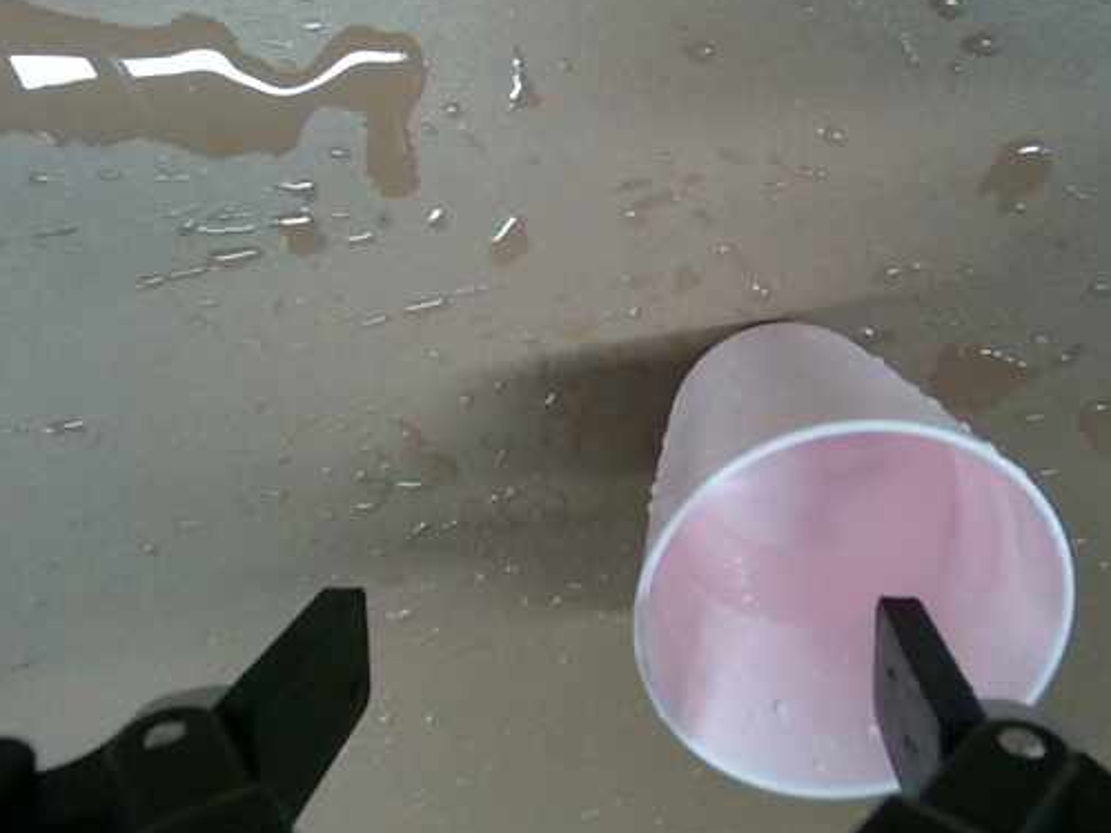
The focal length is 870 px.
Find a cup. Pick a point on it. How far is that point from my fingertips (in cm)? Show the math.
Where the fingertips would meet: at (623, 643), depth ≈ 16.4 cm
Cup: at (820, 491), depth ≈ 22.1 cm
Ahead = object depth − fingertip depth = 22.1 − 16.4 = 5.7 cm
Right of the fingertips ≈ 4.7 cm
Down from the fingertips ≈ -1.8 cm
Straight-line distance = √(ahead² + right² + down²) = √(5.7² + 4.7² + (-1.8)²) = 7.6 cm
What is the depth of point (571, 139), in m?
0.203
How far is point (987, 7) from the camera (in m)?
0.198
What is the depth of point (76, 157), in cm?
19.9
